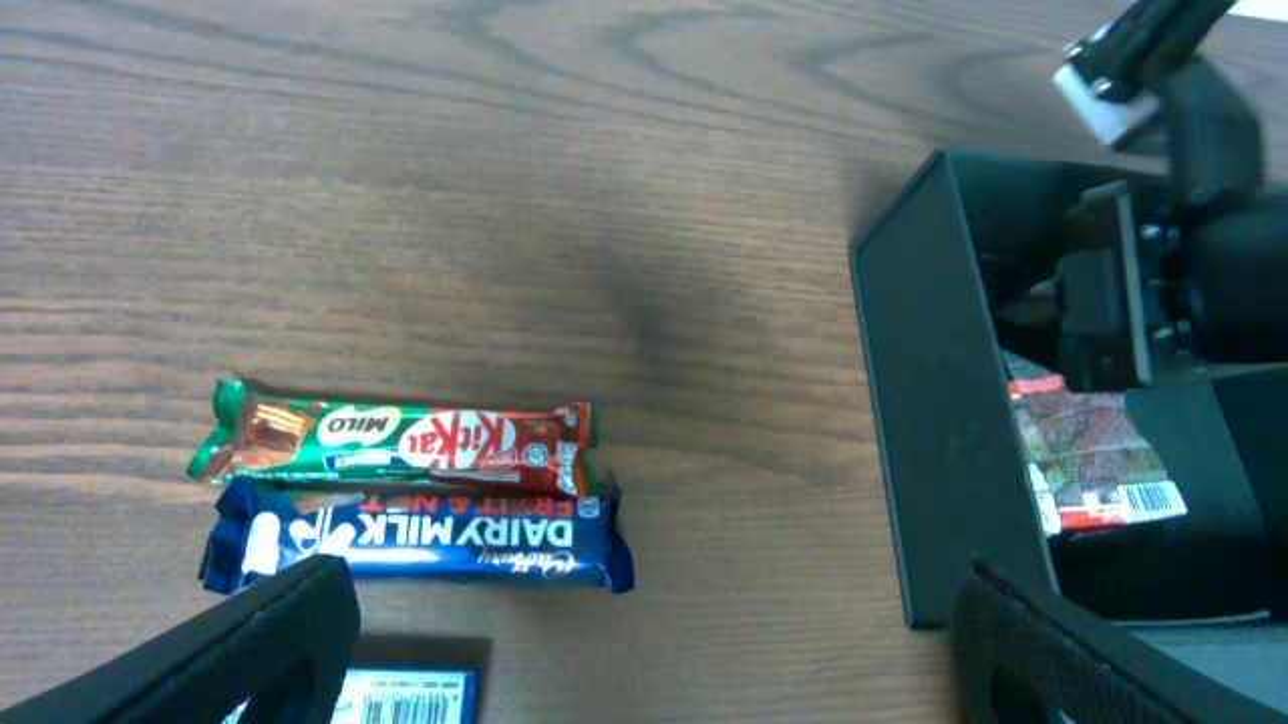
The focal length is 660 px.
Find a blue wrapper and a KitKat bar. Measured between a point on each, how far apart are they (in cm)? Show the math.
Blue wrapper: pixel (544, 541), depth ≈ 23.1 cm
KitKat bar: pixel (288, 441), depth ≈ 22.5 cm
Gap across the image ≈ 9.5 cm
Depth gap = 23.1 − 22.5 = 0.6 cm
Straight-line distance = √(gap across the image² + depth gap²) = √(9.5² + 0.6²) = 9.5 cm
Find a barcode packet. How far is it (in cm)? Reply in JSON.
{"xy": [1097, 473], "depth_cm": 27.3}
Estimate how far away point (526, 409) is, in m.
0.27
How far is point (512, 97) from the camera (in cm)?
32.9
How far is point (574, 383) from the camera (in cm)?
27.5
